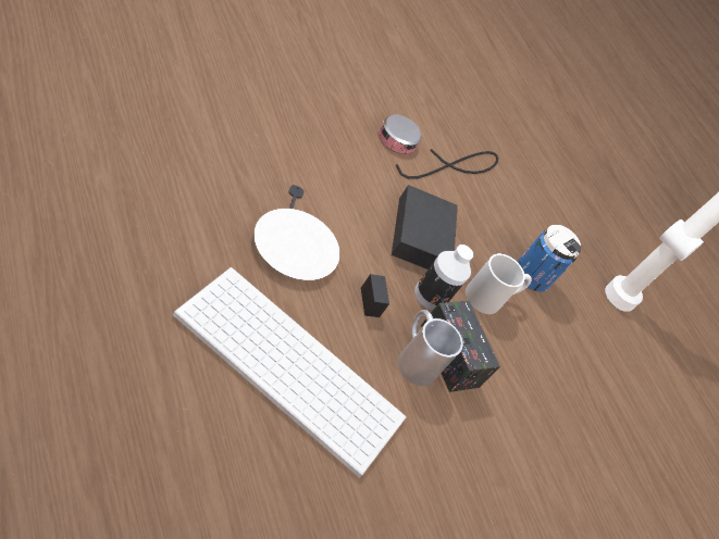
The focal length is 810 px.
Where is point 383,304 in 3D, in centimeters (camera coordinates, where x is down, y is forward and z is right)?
(5.8, 132.8, 3.9)

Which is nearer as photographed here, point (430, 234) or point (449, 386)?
point (449, 386)

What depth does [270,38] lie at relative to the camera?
5.593ft

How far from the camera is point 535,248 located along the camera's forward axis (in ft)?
4.935

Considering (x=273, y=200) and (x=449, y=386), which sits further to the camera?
(x=273, y=200)

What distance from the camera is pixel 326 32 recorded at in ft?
5.916

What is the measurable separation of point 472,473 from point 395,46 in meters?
1.050

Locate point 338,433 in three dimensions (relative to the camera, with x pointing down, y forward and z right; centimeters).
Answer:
(23.4, 117.3, -2.9)

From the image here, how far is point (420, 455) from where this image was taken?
1.225 m

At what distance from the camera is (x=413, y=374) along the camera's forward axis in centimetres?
128.7

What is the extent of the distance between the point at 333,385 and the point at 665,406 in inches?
26.57

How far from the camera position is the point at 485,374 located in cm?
130.8

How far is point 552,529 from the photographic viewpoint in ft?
4.064

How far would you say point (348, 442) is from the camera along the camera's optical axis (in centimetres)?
116.9

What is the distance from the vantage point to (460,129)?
70.12 inches

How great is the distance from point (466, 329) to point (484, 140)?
2.024ft

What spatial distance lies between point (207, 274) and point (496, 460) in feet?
1.760

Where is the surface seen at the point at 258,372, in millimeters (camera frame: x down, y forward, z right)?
(148, 1181, -146)

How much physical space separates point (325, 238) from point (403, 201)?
19.8cm

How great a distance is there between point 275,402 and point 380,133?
0.680 metres
